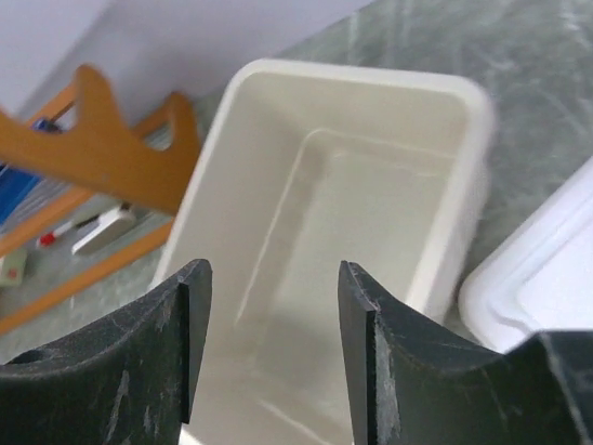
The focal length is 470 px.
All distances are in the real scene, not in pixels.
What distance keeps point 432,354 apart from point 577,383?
0.041 metres

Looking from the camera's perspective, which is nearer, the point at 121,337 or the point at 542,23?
the point at 121,337

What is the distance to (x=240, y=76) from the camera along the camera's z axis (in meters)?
0.380

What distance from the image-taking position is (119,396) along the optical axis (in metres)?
0.075

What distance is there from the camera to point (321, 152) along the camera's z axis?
1.552 feet

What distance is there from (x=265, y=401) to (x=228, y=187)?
0.195 meters

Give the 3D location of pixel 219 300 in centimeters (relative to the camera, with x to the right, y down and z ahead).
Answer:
(-7.0, 7.0, 42.6)

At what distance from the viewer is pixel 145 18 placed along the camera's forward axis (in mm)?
495

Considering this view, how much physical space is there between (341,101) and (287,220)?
144 mm

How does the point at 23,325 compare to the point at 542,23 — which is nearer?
the point at 542,23

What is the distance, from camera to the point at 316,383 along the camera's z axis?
0.440 metres

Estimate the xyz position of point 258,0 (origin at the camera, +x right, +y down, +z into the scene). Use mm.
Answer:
(-41, -236, 493)

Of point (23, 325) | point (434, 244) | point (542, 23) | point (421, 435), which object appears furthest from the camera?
point (23, 325)

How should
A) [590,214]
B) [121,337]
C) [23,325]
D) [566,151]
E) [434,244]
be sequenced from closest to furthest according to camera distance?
1. [121,337]
2. [434,244]
3. [590,214]
4. [566,151]
5. [23,325]

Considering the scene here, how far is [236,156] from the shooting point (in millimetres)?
399

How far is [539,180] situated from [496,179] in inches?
1.31

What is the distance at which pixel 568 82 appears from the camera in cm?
38.6

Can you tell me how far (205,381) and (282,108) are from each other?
9.83 inches

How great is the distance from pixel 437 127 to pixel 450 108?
4.1 cm

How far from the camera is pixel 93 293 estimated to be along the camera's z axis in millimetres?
651

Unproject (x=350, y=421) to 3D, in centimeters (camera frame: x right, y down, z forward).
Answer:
(4.7, 17.6, 41.7)

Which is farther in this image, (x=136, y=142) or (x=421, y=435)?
(x=136, y=142)

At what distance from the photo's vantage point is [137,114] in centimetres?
64.1
